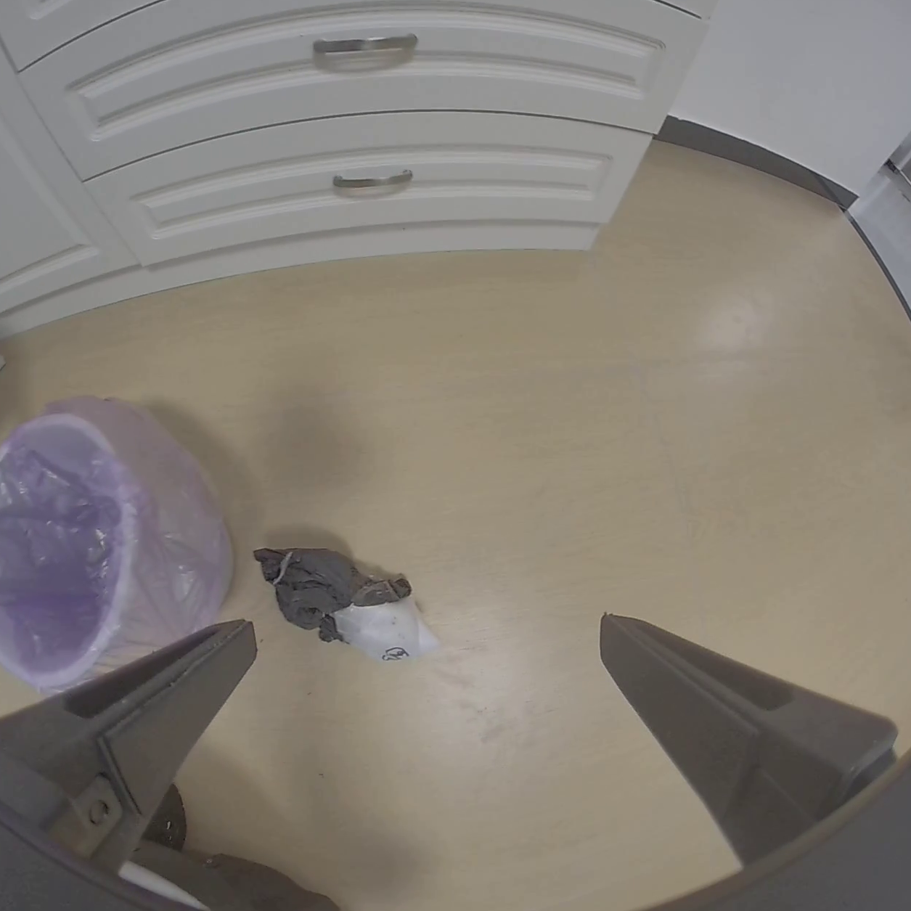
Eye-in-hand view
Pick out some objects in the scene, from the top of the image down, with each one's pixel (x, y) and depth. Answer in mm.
1. white drawer cabinet: [411, 180], 459 mm
2. dark gray cloth: [311, 585], 341 mm
3. white plastic bag: [396, 631], 357 mm

